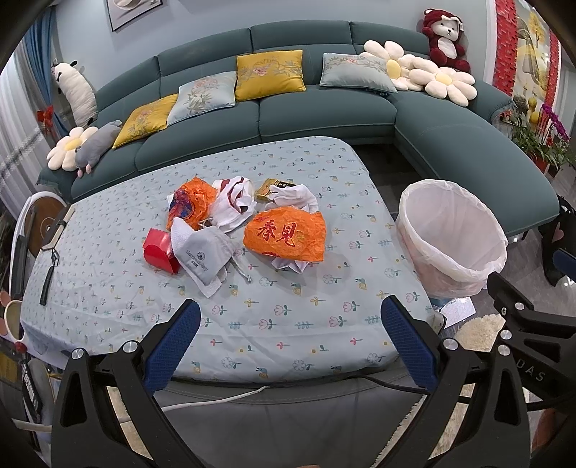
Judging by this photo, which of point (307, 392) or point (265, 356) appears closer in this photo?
point (307, 392)

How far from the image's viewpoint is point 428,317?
267 millimetres

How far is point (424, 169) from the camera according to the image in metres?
0.760

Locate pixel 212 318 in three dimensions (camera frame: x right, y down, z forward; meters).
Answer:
(-0.112, 0.124, 0.297)

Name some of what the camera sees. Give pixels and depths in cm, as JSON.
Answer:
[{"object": "white paper", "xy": [299, 264], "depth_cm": 32.8}, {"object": "floral tablecloth", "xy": [288, 324], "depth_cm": 28.2}, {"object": "red box", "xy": [158, 248], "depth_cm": 34.4}, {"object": "orange wrapper", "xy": [285, 235], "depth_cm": 31.5}]

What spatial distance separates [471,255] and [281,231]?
44.0cm

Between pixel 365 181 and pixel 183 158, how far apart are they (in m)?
0.873

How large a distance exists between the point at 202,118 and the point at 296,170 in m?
0.801

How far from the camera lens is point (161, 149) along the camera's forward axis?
3.004 feet

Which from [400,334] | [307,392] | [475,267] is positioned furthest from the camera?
[475,267]

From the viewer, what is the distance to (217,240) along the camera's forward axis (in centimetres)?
34.7

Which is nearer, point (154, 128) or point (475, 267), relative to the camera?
point (475, 267)

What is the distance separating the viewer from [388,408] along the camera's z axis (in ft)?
0.618

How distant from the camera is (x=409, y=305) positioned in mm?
273

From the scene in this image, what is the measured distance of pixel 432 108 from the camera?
811 mm

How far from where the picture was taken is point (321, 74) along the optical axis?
1.093 meters

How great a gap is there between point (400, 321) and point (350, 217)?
0.319 metres

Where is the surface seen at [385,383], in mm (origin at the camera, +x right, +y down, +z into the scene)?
(114, 178, 202)
